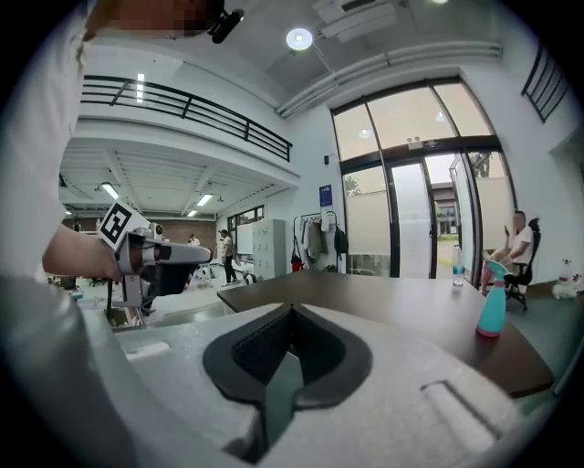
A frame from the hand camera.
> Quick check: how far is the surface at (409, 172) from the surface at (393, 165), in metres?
0.31 metres
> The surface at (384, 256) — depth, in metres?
2.32 metres
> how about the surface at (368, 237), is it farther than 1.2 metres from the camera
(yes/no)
yes
